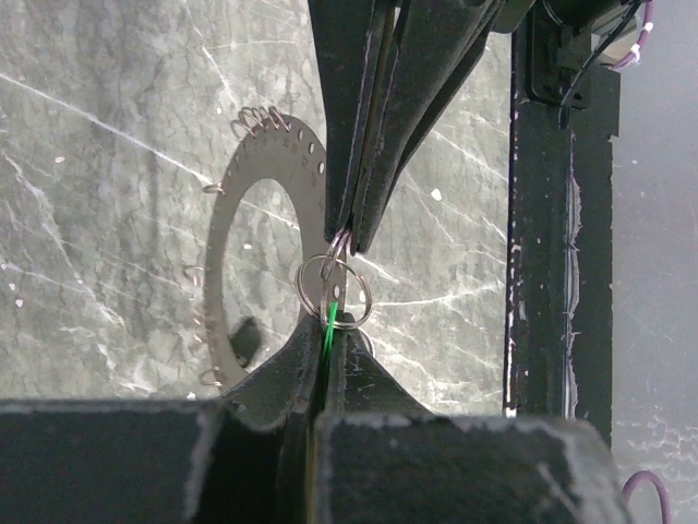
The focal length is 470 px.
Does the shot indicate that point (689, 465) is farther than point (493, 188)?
Yes

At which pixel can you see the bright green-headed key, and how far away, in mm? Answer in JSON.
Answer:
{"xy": [329, 317], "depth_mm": 129}

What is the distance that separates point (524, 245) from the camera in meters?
0.418

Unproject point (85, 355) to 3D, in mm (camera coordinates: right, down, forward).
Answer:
(-168, 60, 300)

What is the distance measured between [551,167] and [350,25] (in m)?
0.382

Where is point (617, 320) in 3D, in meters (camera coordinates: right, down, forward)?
(0.258, 0.056, 0.446)

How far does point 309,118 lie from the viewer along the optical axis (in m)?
0.359

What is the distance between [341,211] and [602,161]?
1.357 ft

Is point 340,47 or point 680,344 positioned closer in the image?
point 340,47

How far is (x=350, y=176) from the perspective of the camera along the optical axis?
0.407 feet

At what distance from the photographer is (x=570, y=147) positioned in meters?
0.440

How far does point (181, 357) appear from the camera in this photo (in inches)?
12.55

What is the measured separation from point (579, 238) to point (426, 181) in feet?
0.537

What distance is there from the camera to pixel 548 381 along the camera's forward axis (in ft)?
1.369

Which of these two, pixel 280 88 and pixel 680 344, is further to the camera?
pixel 680 344

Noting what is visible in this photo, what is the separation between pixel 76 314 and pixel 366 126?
265mm

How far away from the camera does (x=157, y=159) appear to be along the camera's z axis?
321 mm

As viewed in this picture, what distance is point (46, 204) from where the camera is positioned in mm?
298

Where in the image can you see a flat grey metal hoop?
(268, 164)
